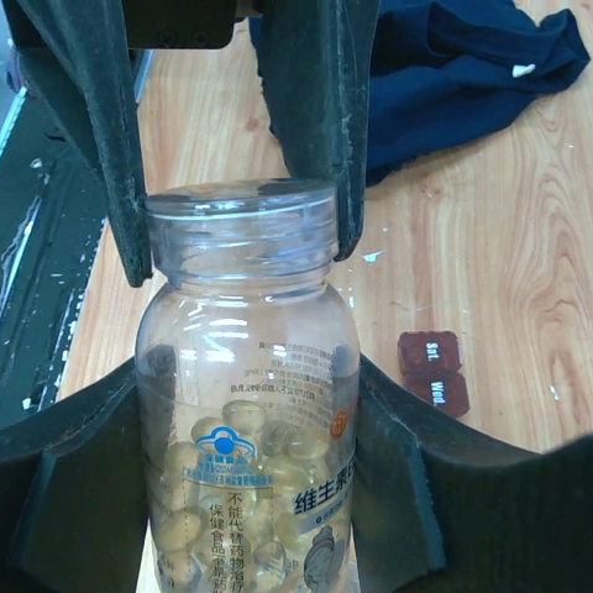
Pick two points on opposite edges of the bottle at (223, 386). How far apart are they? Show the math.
Physical size ≈ 4.6 cm
Edge pixels: (138, 386), (357, 386)
Size in the image = 357 - 138 = 219 px
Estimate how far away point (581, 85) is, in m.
0.440
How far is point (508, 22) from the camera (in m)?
0.402
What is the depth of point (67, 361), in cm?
36.2
